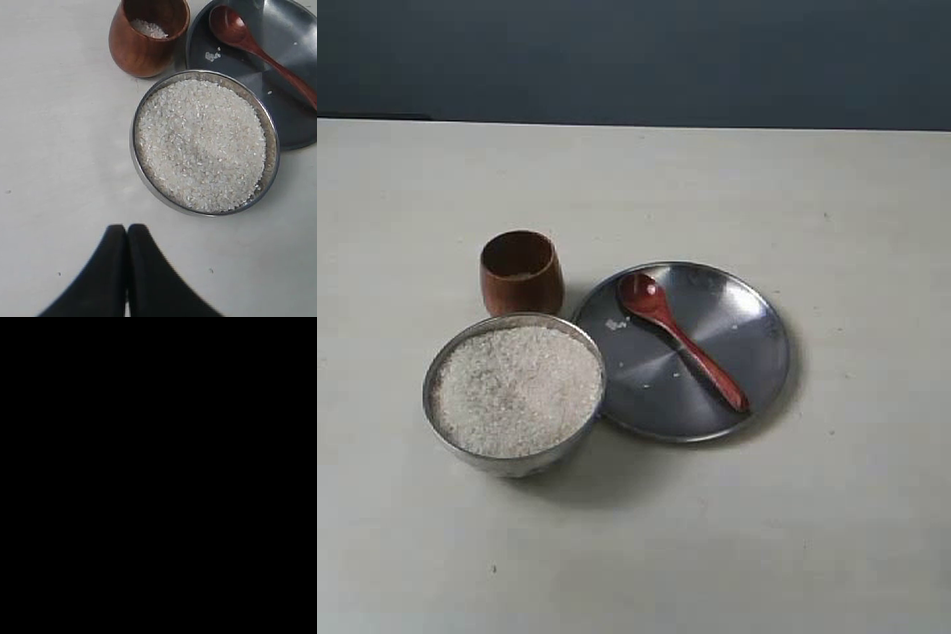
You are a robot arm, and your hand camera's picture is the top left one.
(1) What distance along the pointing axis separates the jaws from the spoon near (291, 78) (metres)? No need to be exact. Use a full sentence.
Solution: To be level with the spoon near (291, 78), the gripper must still advance 0.32 m.
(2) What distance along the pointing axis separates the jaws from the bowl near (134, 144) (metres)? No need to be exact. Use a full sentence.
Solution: To be level with the bowl near (134, 144), the gripper must still advance 0.19 m.
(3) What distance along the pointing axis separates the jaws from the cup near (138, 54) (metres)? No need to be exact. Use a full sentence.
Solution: To be level with the cup near (138, 54), the gripper must still advance 0.25 m.
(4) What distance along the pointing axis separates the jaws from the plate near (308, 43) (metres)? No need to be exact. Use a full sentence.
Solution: To be level with the plate near (308, 43), the gripper must still advance 0.36 m.
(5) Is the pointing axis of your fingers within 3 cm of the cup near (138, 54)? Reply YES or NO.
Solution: NO
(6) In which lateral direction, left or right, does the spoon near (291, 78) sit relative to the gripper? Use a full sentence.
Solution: Relative to my fingers, the spoon near (291, 78) is on my right.
